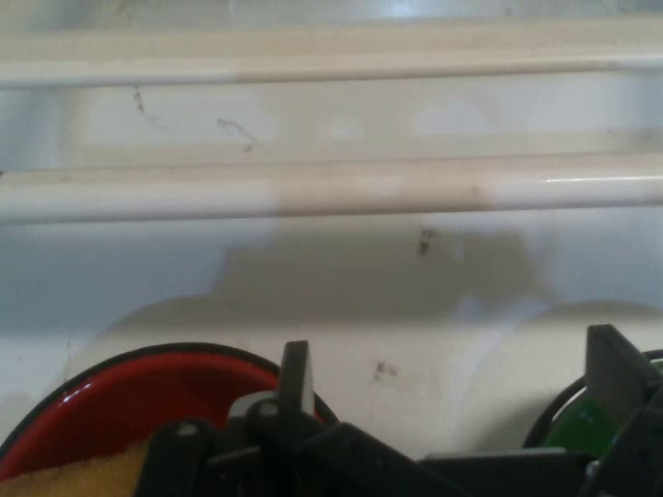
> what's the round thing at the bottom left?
red bowl with a dark rim
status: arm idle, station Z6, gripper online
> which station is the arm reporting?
Z6
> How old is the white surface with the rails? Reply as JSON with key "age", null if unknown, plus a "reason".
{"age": null, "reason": "can't tell age from a photo"}
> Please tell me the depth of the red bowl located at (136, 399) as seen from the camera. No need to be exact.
Around 257 millimetres
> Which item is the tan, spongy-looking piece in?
The tan piece is in the red dish.
